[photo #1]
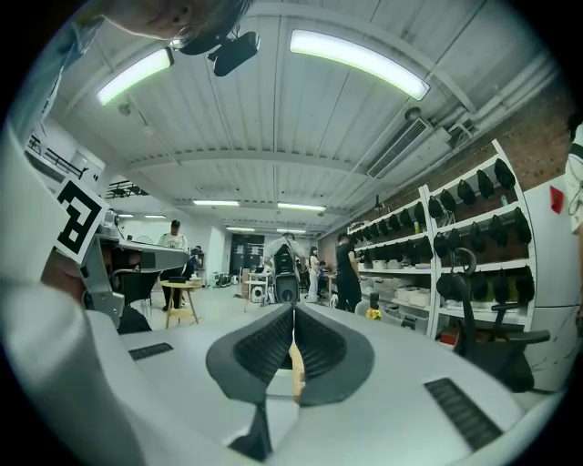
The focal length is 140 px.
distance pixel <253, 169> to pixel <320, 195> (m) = 1.93
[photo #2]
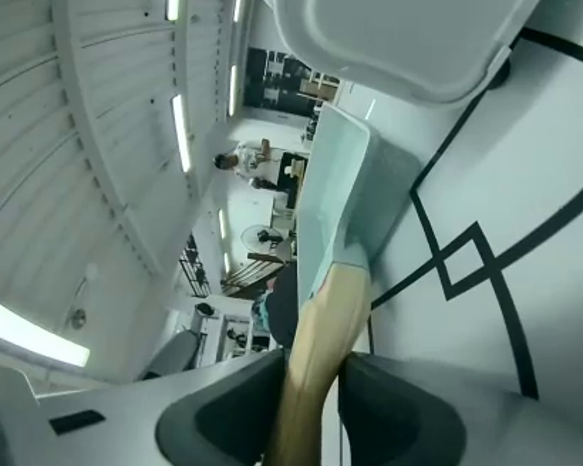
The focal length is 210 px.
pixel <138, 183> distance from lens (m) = 2.88
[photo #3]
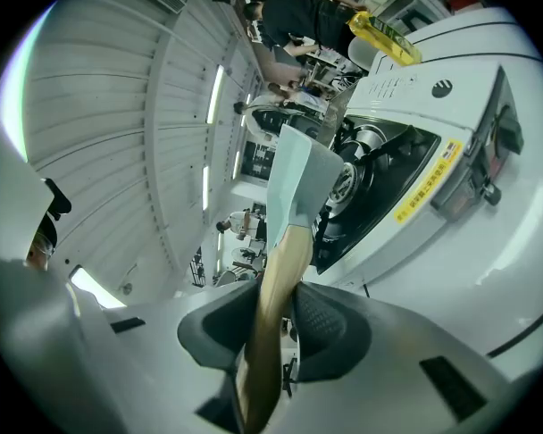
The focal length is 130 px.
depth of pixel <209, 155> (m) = 3.63
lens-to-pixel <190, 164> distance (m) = 3.02
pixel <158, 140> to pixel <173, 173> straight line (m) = 0.85
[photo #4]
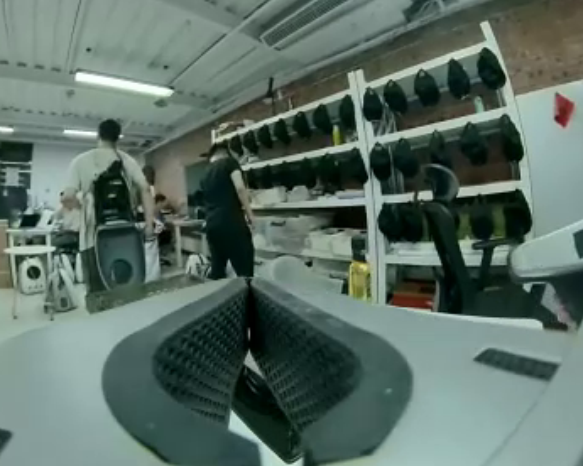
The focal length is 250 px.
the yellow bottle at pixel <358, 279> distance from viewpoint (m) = 0.62
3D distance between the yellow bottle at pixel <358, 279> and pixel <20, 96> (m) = 5.36
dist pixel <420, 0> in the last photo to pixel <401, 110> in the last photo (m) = 1.18
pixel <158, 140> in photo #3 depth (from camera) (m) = 1.73
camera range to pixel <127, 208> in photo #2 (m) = 2.42
